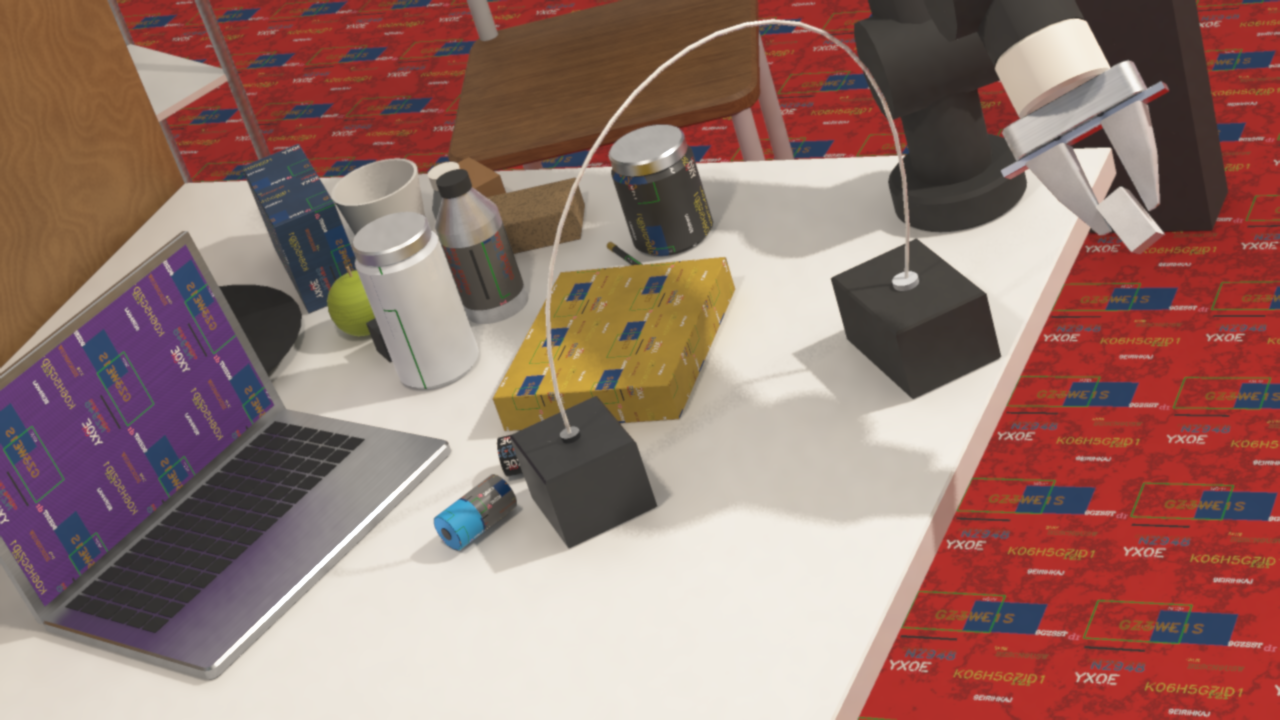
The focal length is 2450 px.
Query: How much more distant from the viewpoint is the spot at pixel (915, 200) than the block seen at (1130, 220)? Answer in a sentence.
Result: From the viewpoint, the spot at pixel (915, 200) is farther than the block seen at (1130, 220) by approximately 0.45 m.
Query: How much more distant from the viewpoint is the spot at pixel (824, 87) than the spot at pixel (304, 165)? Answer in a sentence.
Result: From the viewpoint, the spot at pixel (824, 87) is farther than the spot at pixel (304, 165) by approximately 1.89 m.
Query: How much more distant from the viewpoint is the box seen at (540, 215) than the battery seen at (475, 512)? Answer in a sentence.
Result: From the viewpoint, the box seen at (540, 215) is farther than the battery seen at (475, 512) by approximately 0.38 m.
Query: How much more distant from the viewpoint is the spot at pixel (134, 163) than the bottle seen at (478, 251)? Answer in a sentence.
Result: From the viewpoint, the spot at pixel (134, 163) is farther than the bottle seen at (478, 251) by approximately 0.43 m.
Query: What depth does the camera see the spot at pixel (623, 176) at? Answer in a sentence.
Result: The camera is separated from the spot at pixel (623, 176) by 2.21 m.
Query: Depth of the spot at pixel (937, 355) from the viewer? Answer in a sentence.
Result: Seen from the camera, the spot at pixel (937, 355) lies at a depth of 1.93 m.
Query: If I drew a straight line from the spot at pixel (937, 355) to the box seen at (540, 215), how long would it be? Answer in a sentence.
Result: The real-world distance between the spot at pixel (937, 355) and the box seen at (540, 215) is approximately 0.52 m.
